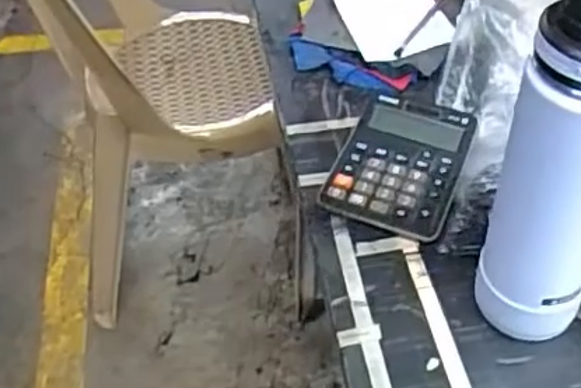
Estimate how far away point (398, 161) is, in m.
0.659
